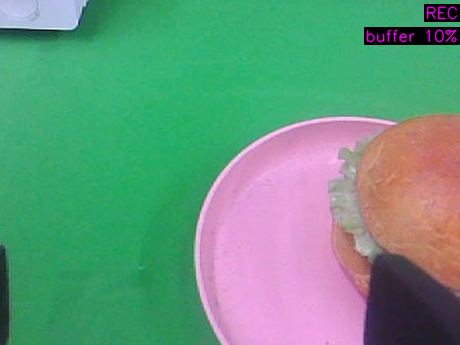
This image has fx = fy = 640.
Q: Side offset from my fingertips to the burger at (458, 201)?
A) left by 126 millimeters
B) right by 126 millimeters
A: B
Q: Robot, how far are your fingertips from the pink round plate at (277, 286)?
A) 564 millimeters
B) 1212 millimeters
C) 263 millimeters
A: C
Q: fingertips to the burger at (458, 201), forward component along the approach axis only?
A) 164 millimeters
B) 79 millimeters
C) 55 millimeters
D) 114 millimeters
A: A
